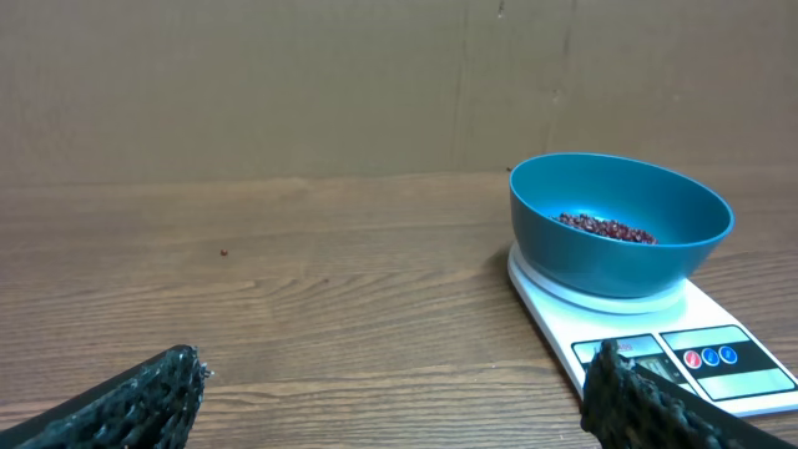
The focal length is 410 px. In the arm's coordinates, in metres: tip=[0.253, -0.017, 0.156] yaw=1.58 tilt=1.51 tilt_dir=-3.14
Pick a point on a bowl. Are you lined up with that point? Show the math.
Bowl: at (611, 187)
Going straight down, the gripper lands: below the picture
Offset right in the picture ≈ 0.213 m
Offset up in the picture ≈ 0.301 m
Picture right, in the arm's axes = (cos(yaw), sin(yaw)) = (cos(1.58), sin(1.58)) = (-0.009, 1.000)
Picture up, in the arm's axes = (-sin(yaw), cos(yaw)) = (-1.000, -0.009)
Move = offset right * picture right + offset up * picture up = 0.213 * (-0.009, 1.000) + 0.301 * (-1.000, -0.009) = (-0.303, 0.210) m
Target = tip + move = (0.253, -0.017) + (-0.303, 0.210) = (-0.050, 0.193) m
Distance to move = sqrt((-0.303)^2 + 0.210^2) = 0.369 m
Lined up (within 0.02 m)? 0.369 >= 0.02, so no
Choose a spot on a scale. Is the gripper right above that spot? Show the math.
Scale: at (675, 331)
Going straight down, the gripper lands: below the picture
Offset right in the picture ≈ 0.214 m
Offset up in the picture ≈ 0.160 m
Picture right, in the arm's axes = (cos(yaw), sin(yaw)) = (cos(1.58), sin(1.58)) = (-0.009, 1.000)
Picture up, in the arm's axes = (-sin(yaw), cos(yaw)) = (-1.000, -0.009)
Move = offset right * picture right + offset up * picture up = 0.214 * (-0.009, 1.000) + 0.160 * (-1.000, -0.009) = (-0.162, 0.213) m
Target = tip + move = (0.253, -0.017) + (-0.162, 0.213) = (0.091, 0.196) m
Distance to move = sqrt((-0.162)^2 + 0.213^2) = 0.268 m
Lined up (within 0.02 m)? 0.268 >= 0.02, so no
